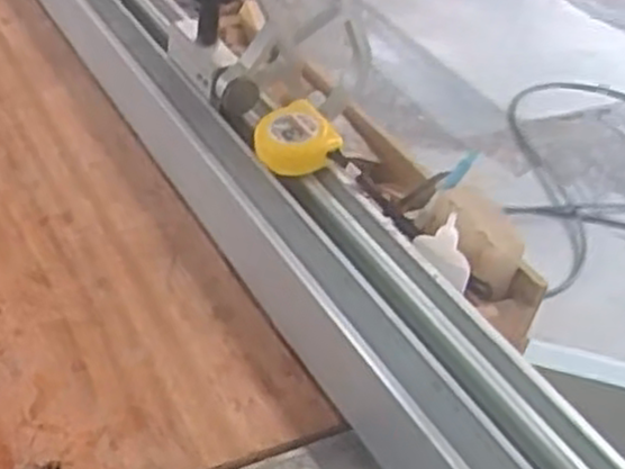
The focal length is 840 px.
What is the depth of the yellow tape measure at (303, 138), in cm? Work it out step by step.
Edges: (264, 166), (329, 119)
Physical size ≈ 6.4 cm
Size in pixels = sqrt((329 - 264)^2 + (166 - 119)^2) = 80 px
Distance = focal length * physical size / size in pixels = 840 * 6.4 / 80 = 67.2 cm
